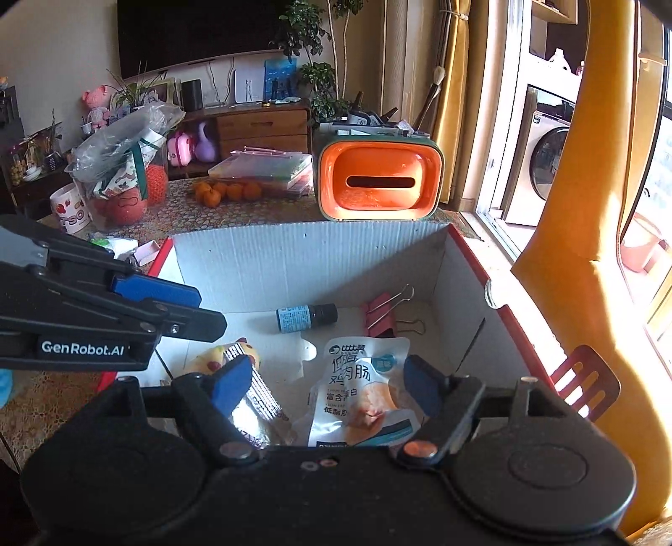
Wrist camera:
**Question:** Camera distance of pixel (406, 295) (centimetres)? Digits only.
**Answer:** 33.4

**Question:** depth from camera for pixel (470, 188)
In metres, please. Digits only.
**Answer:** 1.474

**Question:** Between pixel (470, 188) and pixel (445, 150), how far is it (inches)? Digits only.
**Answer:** 9.6

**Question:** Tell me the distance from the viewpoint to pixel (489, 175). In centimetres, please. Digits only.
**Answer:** 139.9

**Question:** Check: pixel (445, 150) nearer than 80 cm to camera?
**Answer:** No.

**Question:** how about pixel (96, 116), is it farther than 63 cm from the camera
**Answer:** Yes.

